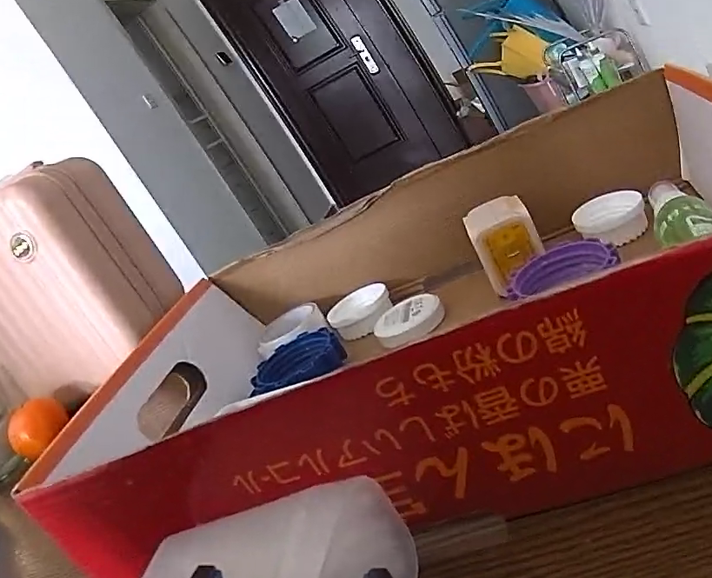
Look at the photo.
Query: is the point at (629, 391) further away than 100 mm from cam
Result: Yes.
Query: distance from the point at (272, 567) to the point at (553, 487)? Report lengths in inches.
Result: 3.3 in.
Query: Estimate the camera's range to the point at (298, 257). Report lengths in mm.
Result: 409 mm.
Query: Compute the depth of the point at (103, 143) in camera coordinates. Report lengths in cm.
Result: 267.9 cm.
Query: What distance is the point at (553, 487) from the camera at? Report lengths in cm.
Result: 17.4 cm.
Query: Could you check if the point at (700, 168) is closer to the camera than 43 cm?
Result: Yes.
